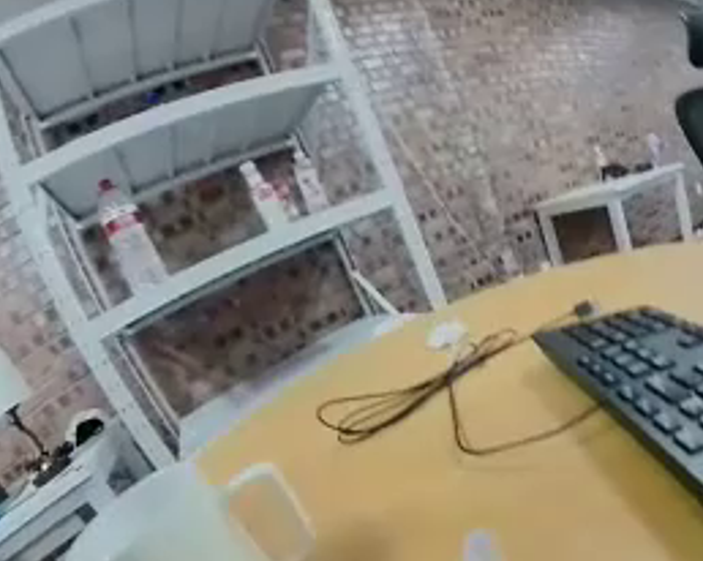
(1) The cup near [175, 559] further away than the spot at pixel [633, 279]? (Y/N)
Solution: N
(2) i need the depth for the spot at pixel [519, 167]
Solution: 212.9 cm or so.
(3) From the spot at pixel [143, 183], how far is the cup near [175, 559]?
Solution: It comes to 154.7 cm.
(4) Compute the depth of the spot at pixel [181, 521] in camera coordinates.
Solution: I'd say 17.2 cm.
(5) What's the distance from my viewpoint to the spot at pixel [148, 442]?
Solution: 97.4 cm.
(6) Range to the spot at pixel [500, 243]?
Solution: Estimated at 207.0 cm.
